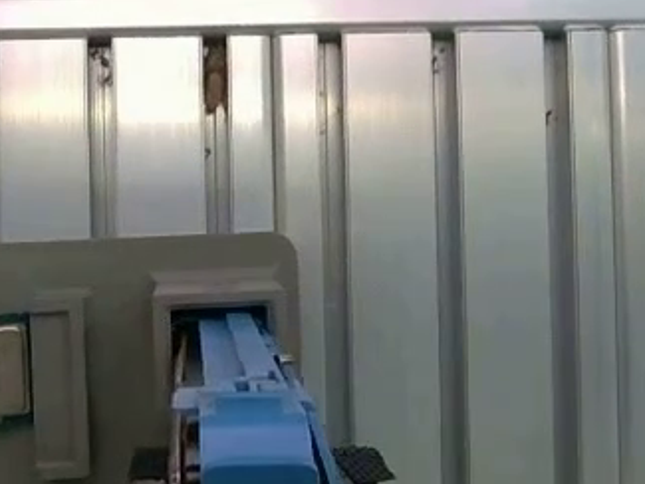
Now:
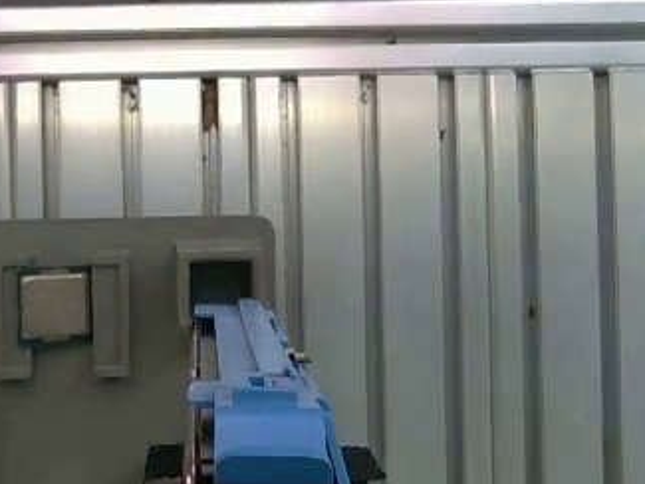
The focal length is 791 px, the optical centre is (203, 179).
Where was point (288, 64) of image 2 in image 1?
[329, 16]
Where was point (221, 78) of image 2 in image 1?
[232, 36]
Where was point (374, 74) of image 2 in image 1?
[451, 31]
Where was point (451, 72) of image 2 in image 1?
[562, 28]
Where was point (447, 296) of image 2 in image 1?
[556, 350]
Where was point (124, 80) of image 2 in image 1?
[91, 39]
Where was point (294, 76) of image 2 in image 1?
[337, 34]
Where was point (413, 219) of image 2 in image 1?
[509, 239]
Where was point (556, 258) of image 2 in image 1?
out of view
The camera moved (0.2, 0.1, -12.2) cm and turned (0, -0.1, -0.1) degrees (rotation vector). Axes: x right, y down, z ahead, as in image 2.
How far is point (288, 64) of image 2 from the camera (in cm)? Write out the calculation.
Match in image 1: (329, 16)
Lens distortion: small
Without the rotation = (329, 16) rotated by (0, 0.1, 0.1) degrees = (331, 16)
Disparity in y = 16 - 64 = -48 px
Pixels from centre = 16 - 179 = -163 px
Depth = (focal length * move down - pixels from centre * move ahead) / disparity = (791 * 0.1 - (-163) * (-12.2)) / (-48) = (79.1 - 1988.6) / (-48) = -1909.5 / (-48) = 39.8 cm
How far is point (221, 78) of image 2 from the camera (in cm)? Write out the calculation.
Match in image 1: (232, 36)
Lens distortion: small
Without the rotation = (232, 36) rotated by (0, 0.1, 0.1) degrees = (234, 36)
Disparity in y = 36 - 78 = -42 px
Pixels from centre = 36 - 179 = -143 px
Depth = (focal length * move down - pixels from centre * move ahead) / disparity = (791 * 0.1 - (-143) * (-12.2)) / (-42) = (79.1 - 1744.6) / (-42) = -1665.5 / (-42) = 39.7 cm
